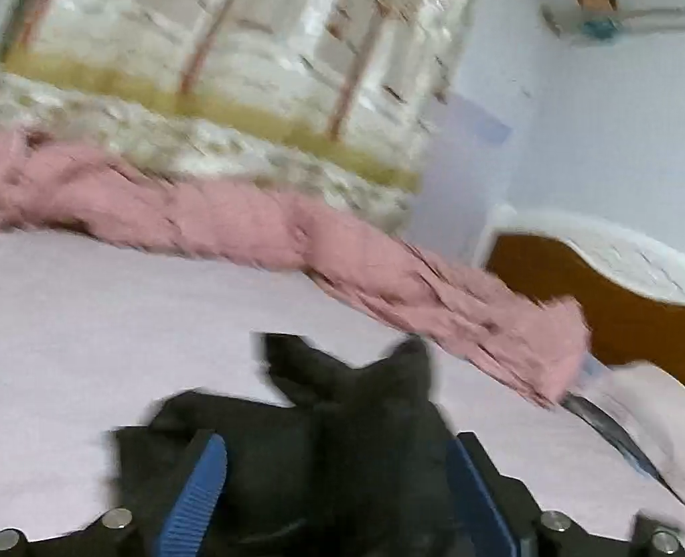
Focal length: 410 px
i need the depth for pixel (418, 16) approx. 1295 mm
Does pixel (187, 116) lie beyond 3000 mm of the camera? Yes or no? no
Please estimate how far pixel (144, 291) lies from pixel (418, 16). approx. 1344 mm
